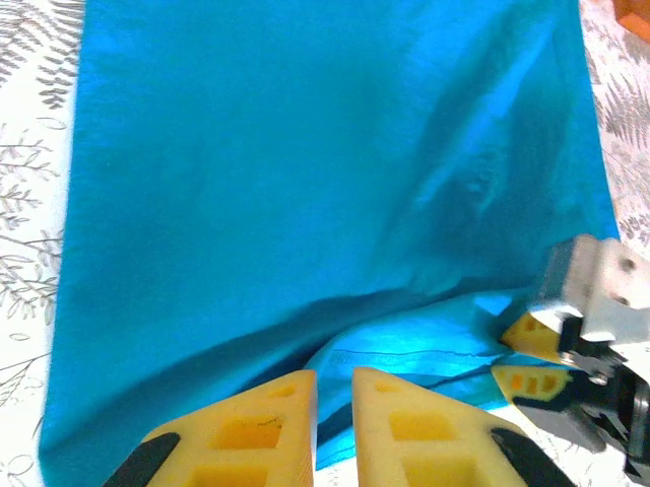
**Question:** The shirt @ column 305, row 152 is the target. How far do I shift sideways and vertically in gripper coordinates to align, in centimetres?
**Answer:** left 1.5 centimetres, up 2.2 centimetres

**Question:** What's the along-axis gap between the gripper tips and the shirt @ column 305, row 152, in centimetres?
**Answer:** 14.8 centimetres

